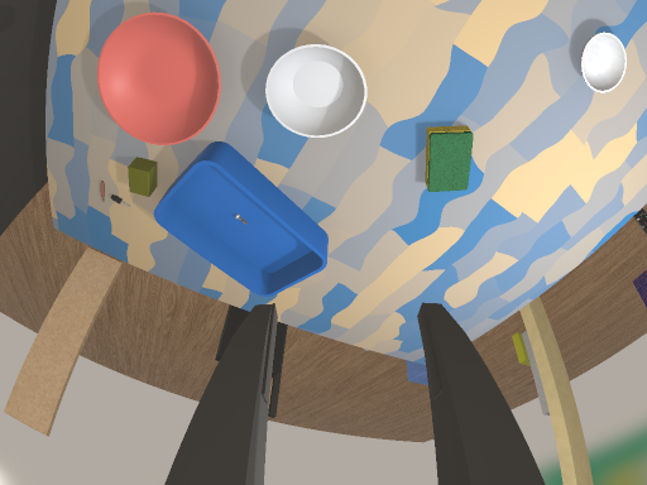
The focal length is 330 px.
What's the depth to the bin near <236, 241>?
about 55.4 cm
In the actual world, the bin near <236, 241> is how far from the bowl near <316, 91>?
about 29.3 cm
Depth-wise, which is further back, the block near <142, 176> or the bowl near <316, 91>?
the block
dist the block near <142, 176> to the sponge near <447, 158>?
about 42.7 cm
